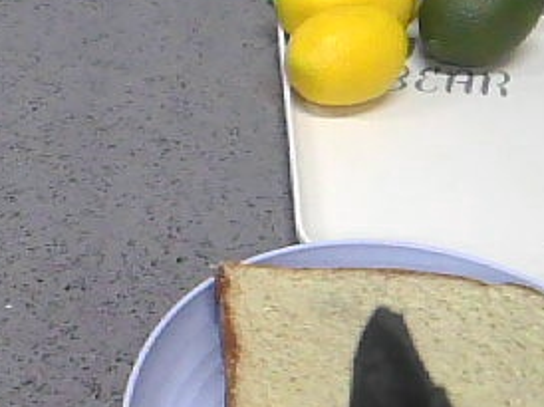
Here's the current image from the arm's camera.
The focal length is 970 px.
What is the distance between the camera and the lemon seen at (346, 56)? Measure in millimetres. 540 mm
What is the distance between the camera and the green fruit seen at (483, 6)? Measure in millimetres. 575 mm
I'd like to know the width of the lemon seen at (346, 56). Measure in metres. 0.067 m
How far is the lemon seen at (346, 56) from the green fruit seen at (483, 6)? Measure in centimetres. 10.0 cm
